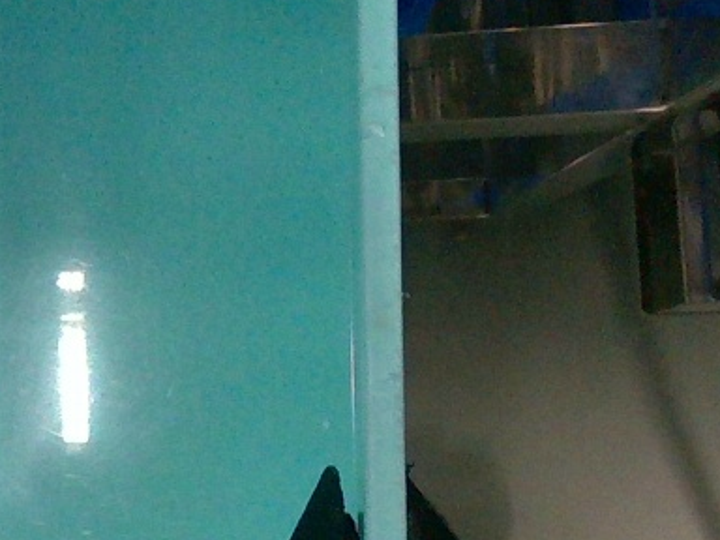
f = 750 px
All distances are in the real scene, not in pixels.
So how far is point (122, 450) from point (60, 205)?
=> ~6.2 centimeters
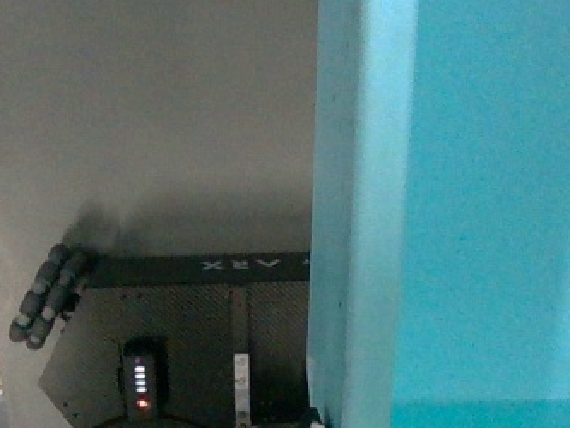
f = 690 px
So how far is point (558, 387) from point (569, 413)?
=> ~0.7 centimeters
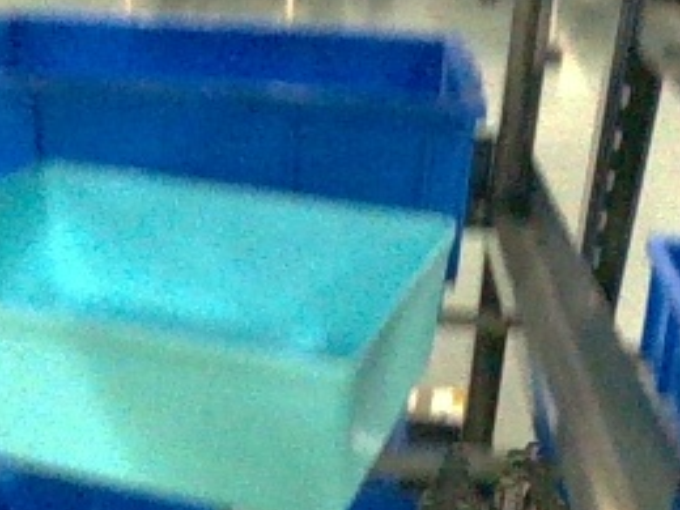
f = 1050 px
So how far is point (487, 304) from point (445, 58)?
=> ~26.2 centimeters
